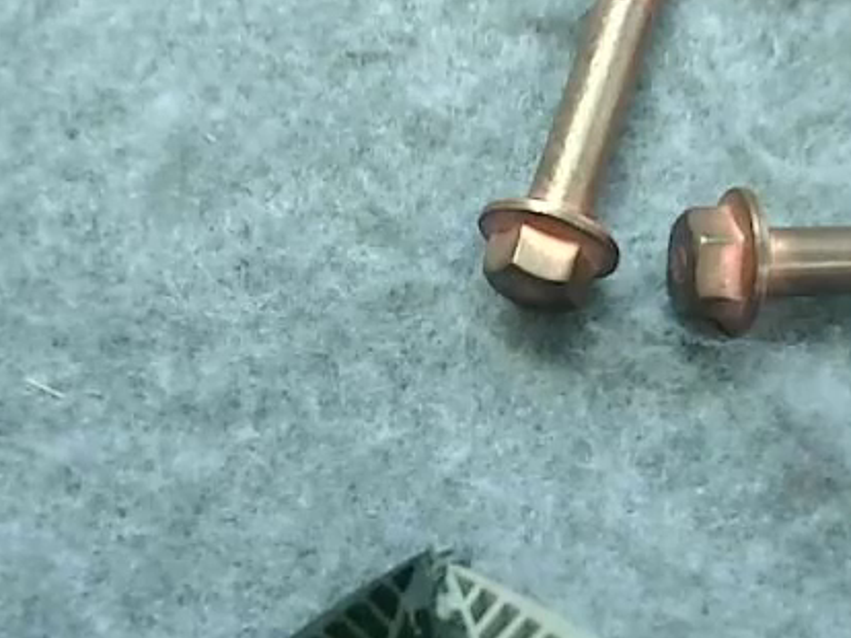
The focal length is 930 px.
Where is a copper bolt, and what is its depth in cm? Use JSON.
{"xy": [549, 250], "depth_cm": 12.6}
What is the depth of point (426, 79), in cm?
14.3
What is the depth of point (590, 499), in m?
0.137
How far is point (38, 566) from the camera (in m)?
0.137
